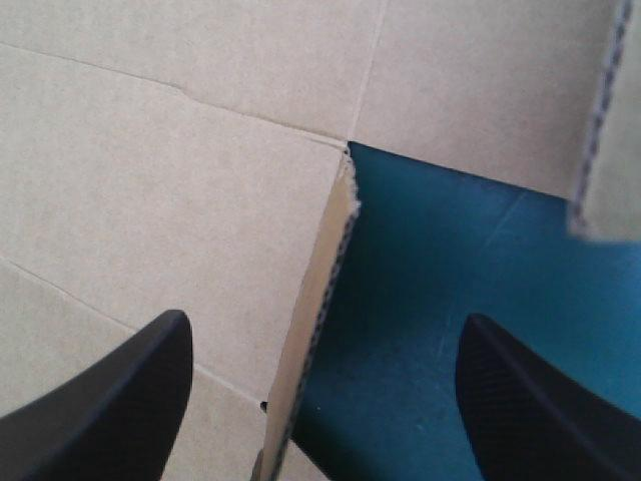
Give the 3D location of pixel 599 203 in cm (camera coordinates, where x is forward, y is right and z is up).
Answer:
(14.3, 8.0, 0.4)

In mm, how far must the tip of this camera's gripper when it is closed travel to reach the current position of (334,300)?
61

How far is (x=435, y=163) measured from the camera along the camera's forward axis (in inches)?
6.42

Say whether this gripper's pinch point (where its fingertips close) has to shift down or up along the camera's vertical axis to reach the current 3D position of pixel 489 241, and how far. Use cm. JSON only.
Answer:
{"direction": "up", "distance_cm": 2.5}

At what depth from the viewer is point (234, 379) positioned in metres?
0.204

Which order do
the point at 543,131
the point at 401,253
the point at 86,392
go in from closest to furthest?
the point at 86,392 → the point at 543,131 → the point at 401,253

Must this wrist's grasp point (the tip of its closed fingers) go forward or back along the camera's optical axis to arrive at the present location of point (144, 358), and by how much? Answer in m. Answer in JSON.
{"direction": "back", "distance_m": 0.029}

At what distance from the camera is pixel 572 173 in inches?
5.74

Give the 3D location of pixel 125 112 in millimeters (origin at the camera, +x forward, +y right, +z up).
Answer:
(222, -86, 47)

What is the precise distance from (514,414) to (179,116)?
0.170 m

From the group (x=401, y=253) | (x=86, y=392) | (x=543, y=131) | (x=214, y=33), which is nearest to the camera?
(x=86, y=392)

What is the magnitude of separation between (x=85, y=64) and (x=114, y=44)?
0.066 feet

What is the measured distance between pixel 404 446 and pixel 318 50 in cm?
14.3

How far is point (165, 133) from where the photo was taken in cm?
21.3

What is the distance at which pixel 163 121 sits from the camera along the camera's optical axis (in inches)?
8.38

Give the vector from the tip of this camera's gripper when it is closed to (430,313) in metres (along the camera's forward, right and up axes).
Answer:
(0.045, 0.036, 0.000)

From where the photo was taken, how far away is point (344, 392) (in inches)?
7.21

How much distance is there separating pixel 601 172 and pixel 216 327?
0.151m

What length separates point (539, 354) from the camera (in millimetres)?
152

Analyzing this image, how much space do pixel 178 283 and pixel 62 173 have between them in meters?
0.086

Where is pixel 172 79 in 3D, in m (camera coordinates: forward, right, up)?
(0.209, -0.062, 0.058)

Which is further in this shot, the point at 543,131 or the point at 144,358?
the point at 543,131

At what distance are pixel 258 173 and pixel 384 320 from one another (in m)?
0.073

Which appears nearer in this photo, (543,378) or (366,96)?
(543,378)

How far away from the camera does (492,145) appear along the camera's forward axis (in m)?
0.155

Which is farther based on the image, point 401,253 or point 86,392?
point 401,253

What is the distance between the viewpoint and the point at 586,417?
77 mm
